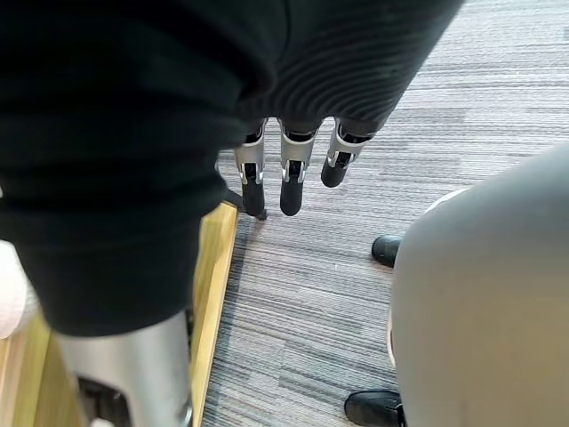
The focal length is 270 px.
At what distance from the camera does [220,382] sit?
63.7cm

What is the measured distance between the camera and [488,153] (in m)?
0.514

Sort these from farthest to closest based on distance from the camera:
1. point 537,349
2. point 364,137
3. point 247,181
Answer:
point 247,181, point 364,137, point 537,349

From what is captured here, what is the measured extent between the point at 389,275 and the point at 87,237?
0.574 m

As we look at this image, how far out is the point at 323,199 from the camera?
2.024 ft

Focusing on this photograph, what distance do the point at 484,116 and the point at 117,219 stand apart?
0.680 meters

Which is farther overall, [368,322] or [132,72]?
[368,322]

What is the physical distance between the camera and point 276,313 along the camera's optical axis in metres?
0.617

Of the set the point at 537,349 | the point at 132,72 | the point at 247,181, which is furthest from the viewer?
the point at 247,181

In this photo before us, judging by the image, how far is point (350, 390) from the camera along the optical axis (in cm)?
54.0

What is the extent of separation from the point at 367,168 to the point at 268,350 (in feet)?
1.520

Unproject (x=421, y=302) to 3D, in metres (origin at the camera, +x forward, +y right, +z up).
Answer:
(0.113, 0.061, -0.034)

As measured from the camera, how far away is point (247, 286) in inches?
25.62

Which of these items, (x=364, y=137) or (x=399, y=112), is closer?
(x=364, y=137)

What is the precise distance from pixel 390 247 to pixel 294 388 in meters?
0.361

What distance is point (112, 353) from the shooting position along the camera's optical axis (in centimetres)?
5.2

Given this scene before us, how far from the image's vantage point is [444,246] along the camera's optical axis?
10.8cm

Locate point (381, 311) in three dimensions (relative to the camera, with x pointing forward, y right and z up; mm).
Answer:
(541, 212, -178)

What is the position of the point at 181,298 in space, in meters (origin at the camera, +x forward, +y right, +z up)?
(0.059, -0.021, -0.016)

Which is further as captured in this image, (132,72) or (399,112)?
(399,112)

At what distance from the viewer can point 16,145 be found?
0.124 feet

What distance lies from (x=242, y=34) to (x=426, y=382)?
136 mm

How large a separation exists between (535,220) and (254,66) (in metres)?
0.102
